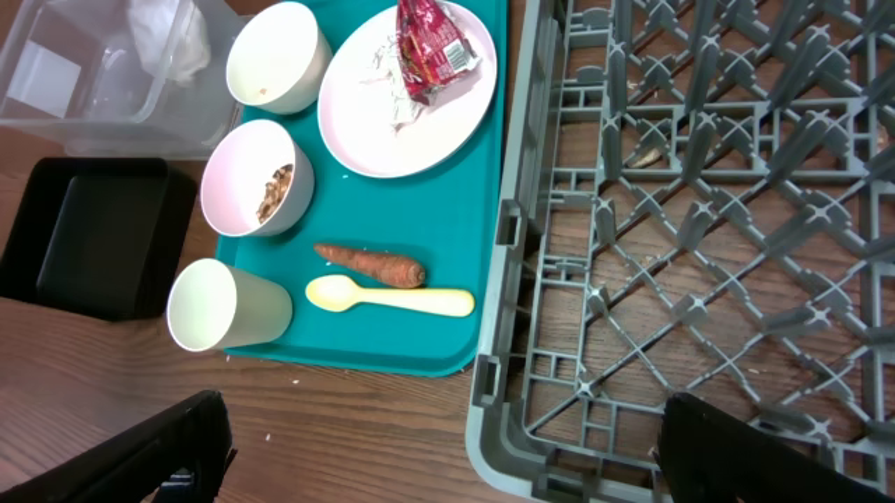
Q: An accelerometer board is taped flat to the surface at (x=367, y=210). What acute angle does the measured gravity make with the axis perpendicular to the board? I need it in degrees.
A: 0
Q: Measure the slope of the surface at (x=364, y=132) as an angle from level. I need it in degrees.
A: 3
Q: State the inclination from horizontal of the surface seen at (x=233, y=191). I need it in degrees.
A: 42
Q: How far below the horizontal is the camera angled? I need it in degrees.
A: 65
